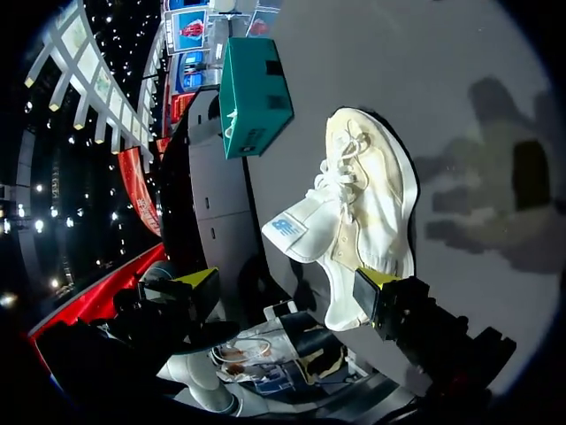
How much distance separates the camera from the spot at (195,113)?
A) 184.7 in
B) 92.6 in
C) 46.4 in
B
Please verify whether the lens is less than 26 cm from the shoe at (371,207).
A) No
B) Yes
B
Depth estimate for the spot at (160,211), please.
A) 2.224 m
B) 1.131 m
A
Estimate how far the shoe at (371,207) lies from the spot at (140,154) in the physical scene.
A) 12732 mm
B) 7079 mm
B
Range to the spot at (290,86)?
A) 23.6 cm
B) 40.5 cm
B
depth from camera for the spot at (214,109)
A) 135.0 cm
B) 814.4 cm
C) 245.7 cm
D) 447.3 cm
C
